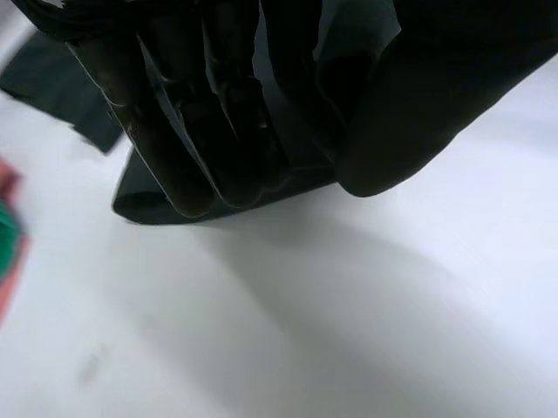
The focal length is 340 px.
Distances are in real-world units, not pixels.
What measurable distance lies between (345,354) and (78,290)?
20.4 centimetres

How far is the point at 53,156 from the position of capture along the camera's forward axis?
318mm

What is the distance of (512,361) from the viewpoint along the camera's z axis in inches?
6.70

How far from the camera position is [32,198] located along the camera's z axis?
1.008 feet

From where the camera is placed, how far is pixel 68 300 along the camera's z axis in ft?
0.850

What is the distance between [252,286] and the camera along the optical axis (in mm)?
221

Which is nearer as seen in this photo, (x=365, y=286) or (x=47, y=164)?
(x=365, y=286)

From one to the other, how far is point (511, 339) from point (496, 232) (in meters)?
0.056

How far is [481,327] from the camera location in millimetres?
179

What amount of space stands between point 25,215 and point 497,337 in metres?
0.367

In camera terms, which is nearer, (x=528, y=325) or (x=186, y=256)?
(x=528, y=325)

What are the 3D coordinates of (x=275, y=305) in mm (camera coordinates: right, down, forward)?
(-3, 58, 212)

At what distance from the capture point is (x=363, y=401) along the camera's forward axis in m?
0.183

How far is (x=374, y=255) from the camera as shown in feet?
0.673

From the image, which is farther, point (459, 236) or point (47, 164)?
point (47, 164)

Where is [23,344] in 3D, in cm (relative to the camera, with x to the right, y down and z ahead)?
(-19.2, 10.0, 25.4)

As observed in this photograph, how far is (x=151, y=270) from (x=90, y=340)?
0.213 feet

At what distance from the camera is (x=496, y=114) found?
211 mm

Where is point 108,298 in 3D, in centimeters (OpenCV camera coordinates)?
(-12.6, 6.4, 25.0)

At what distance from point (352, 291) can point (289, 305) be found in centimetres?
3.9

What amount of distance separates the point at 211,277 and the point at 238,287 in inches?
0.85
